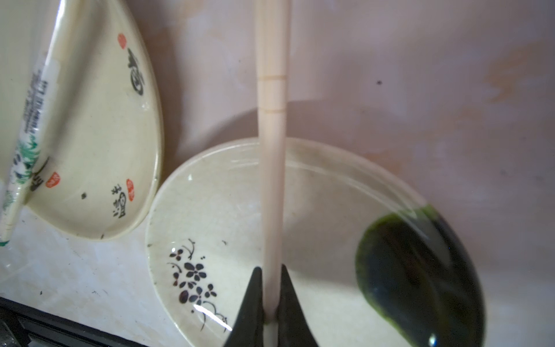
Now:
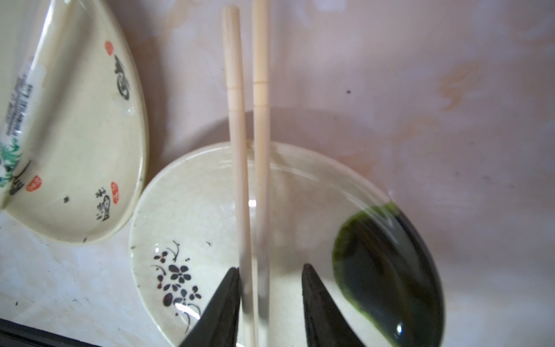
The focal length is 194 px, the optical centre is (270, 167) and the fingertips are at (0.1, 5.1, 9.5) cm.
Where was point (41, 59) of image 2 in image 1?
[55, 54]
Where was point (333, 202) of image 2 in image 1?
[359, 202]
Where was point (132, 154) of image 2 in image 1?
[147, 151]
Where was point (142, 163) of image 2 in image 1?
[157, 160]
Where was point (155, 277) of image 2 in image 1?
[171, 274]
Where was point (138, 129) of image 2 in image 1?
[153, 125]
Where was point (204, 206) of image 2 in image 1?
[220, 205]
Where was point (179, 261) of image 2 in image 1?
[194, 259]
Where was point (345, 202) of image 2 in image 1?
[374, 203]
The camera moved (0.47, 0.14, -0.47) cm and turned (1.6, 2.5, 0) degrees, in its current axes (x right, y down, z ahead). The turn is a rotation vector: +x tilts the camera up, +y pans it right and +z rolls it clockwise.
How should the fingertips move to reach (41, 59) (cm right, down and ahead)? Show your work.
Same point in image 1: (55, 54)
Lens distortion: small
Corrected for the turn = (55, 54) rotated by (-1.6, -2.5, 0) degrees = (39, 56)
Disparity in y = 56 − 59 = -3 px, too small to triangulate
Estimated depth ≈ 8.0 cm
Right of the camera ≈ -9.4 cm
Down from the camera ≈ -4.1 cm
From the fingertips = (right, down, depth) − fingertips = (-9.4, -4.1, 8.0) − (0.1, 5.1, 9.5) = (-9.5, -9.2, -1.5) cm
Between the fingers? no
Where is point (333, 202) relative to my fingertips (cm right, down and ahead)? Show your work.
Same point in image 1: (359, 202)
Lens distortion: small
Corrected for the turn = (359, 202) rotated by (-1.6, -2.5, 0) degrees = (349, 207)
Disparity in x = 349 − 333 = 16 px
Pixels from centre = 349 − 270 = 79 px
Depth = (focal length × move right − pixels from centre × move ahead) / disparity = (194 × 0.47 − 79 × (-0.47)) / 16 = (91.18 − (-37.13)) / 16 = 128.31 / 16 = 8.0 cm
Right of the camera = (x − centre x) × depth / focal length = (333 − 270) × 8.0 / 194 = 2.6 cm
Down from the camera = (y − centre y) × depth / focal length = (202 − 167) × 8.0 / 194 = 1.4 cm
From the fingertips = (right, down, depth) − fingertips = (2.6, 1.4, 8.0) − (0.1, 5.1, 9.5) = (2.5, -3.7, -1.5) cm
Between the fingers? no
